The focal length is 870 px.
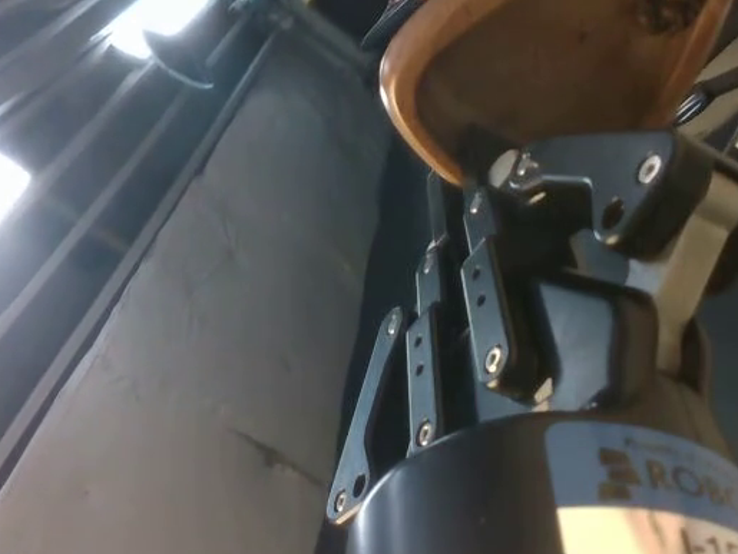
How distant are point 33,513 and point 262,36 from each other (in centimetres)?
306.3

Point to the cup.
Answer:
(556, 62)

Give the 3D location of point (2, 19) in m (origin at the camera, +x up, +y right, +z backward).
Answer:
(0.854, -1.214, -2.932)

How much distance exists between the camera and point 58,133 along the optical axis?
2.840 m

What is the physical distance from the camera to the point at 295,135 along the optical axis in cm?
391.0

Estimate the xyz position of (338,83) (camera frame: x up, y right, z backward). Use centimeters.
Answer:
(102.1, -15.9, -462.0)

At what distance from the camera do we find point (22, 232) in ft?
7.845

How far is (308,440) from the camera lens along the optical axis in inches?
102.25

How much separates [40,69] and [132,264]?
2.631 feet

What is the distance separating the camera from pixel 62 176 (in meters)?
2.658

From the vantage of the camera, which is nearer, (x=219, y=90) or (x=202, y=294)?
(x=202, y=294)

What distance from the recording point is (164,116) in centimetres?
325.6

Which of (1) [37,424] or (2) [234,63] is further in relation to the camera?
(2) [234,63]

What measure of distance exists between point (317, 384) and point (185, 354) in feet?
1.651

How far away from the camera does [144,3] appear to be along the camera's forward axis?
371.9 centimetres

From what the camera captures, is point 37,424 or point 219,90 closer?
point 37,424

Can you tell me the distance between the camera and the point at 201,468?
87.91 inches

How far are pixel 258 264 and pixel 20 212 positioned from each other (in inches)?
34.17
